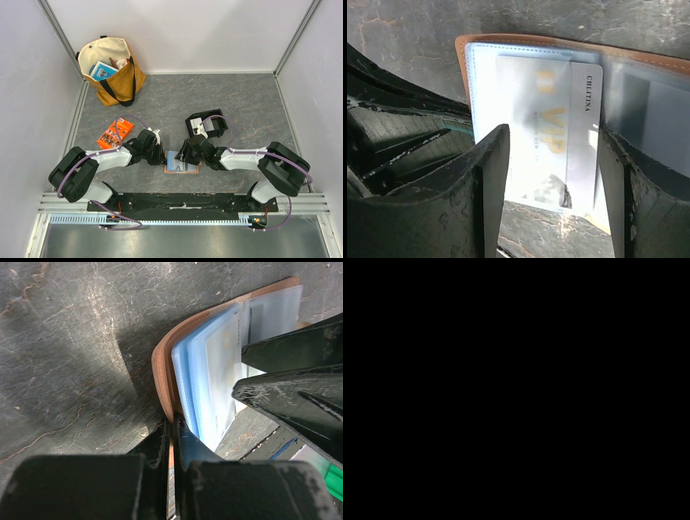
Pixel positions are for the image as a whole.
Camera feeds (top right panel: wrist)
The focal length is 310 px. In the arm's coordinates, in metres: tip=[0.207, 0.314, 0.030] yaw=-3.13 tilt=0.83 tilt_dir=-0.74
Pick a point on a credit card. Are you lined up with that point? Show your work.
Credit card: pixel (547, 134)
Where the gripper would land if it went straight down: (565, 125)
Error right in the image ≈ -0.010 m
Error up in the image ≈ -0.007 m
Image right, in the arm's axes = (cos(yaw), sin(yaw)) = (cos(-3.13), sin(-3.13)) = (-1.000, -0.012)
Image up, in the arm's axes = (-sin(yaw), cos(yaw)) = (0.012, -1.000)
Move = error right · image right + error up · image up = -0.010 · (-1.000, -0.012) + (-0.007) · (0.012, -1.000) = (0.010, 0.007) m
Goal = tip + move = (0.207, 0.314) + (0.010, 0.007) = (0.217, 0.321) m
Length of the move = √(0.010² + 0.007²) = 0.012 m
Lined up (within 0.02 m)? 0.012 < 0.02, so yes
